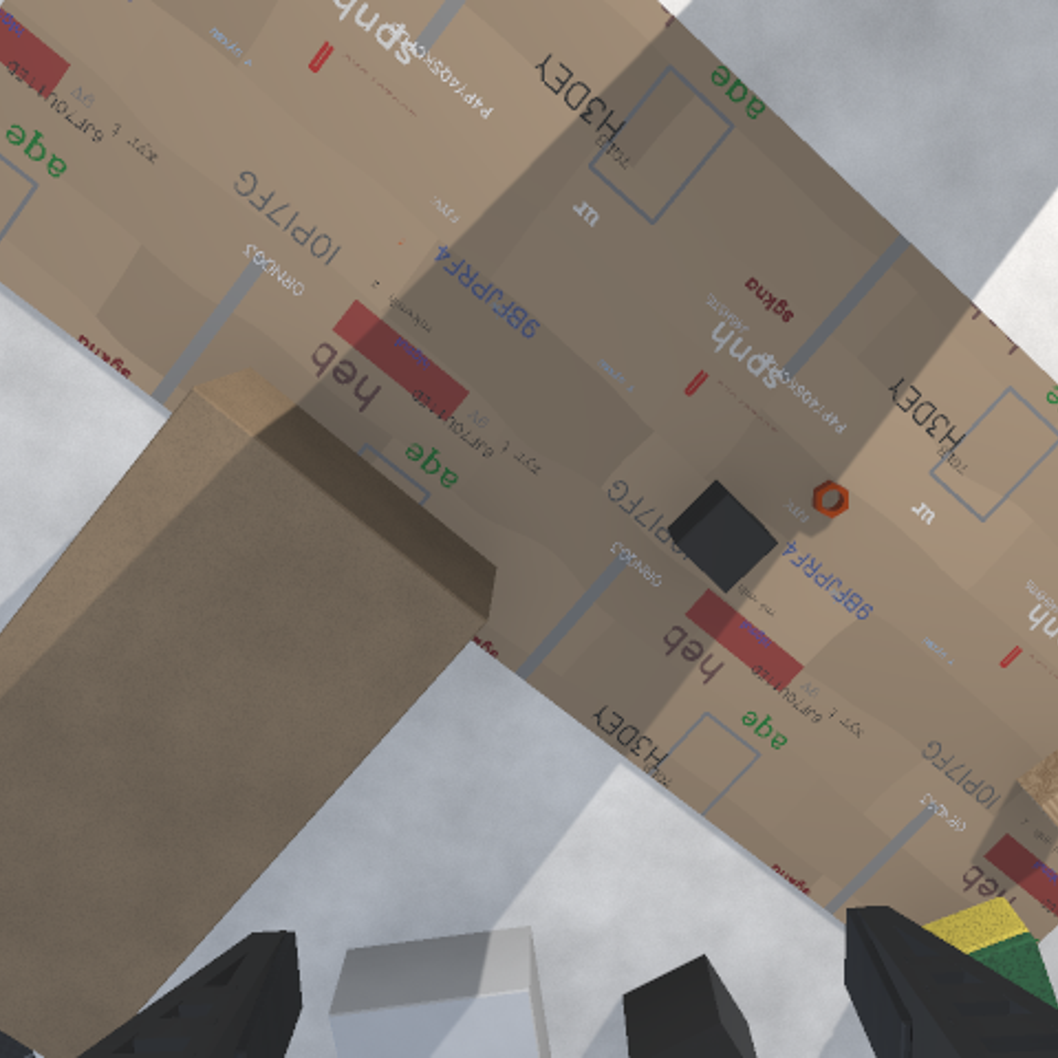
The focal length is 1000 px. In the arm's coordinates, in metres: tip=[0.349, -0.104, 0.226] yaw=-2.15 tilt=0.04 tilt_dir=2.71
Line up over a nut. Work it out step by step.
Nut: at (838, 505)
Spot straight below the gripper: (554, 482)
Error right in the image: about 0.114 m
Error up in the image: about -0.012 m
Image right, in the arm's axes = (cos(yaw), sin(yaw)) = (cos(-2.15), sin(-2.15)) = (-0.547, -0.837)
Image up, in the arm's axes = (-sin(yaw), cos(yaw)) = (0.837, -0.547)
Move = error right * image right + error up * image up = 0.114 * (-0.547, -0.837) + (-0.012) * (0.837, -0.547) = (-0.072, -0.089) m
Goal = tip + move = (0.349, -0.104) + (-0.072, -0.089) = (0.277, -0.193) m
Length of the move = sqrt((-0.072)^2 + (-0.089)^2) = 0.114 m
Lined up to begin with (within 0.02 m)? 0.114 >= 0.02, so no
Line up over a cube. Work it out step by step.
Cube: at (721, 536)
Spot straight below the gripper: (554, 482)
Error right in the image: about 0.063 m
Error up in the image: about -0.017 m
Image right, in the arm's axes = (cos(yaw), sin(yaw)) = (cos(-2.15), sin(-2.15)) = (-0.547, -0.837)
Image up, in the arm's axes = (-sin(yaw), cos(yaw)) = (0.837, -0.547)
Move = error right * image right + error up * image up = 0.063 * (-0.547, -0.837) + (-0.017) * (0.837, -0.547) = (-0.049, -0.043) m
Goal = tip + move = (0.349, -0.104) + (-0.049, -0.043) = (0.300, -0.147) m
Length of the move = sqrt((-0.049)^2 + (-0.043)^2) = 0.065 m
Lined up to begin with (within 0.02 m)? 0.065 >= 0.02, so no
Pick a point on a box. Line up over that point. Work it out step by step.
Box: at (164, 717)
Spot straight below the gripper: (554, 482)
Error right in the image: about -0.139 m
Error up in the image: about -0.066 m
Image right, in the arm's axes = (cos(yaw), sin(yaw)) = (cos(-2.15), sin(-2.15)) = (-0.547, -0.837)
Image up, in the arm's axes = (-sin(yaw), cos(yaw)) = (0.837, -0.547)
Move = error right * image right + error up * image up = -0.139 * (-0.547, -0.837) + (-0.066) * (0.837, -0.547) = (0.021, 0.152) m
Goal = tip + move = (0.349, -0.104) + (0.021, 0.152) = (0.370, 0.048) m
Length of the move = sqrt(0.021^2 + 0.152^2) = 0.153 m
Lined up to begin with (within 0.02 m)? 0.153 >= 0.02, so no
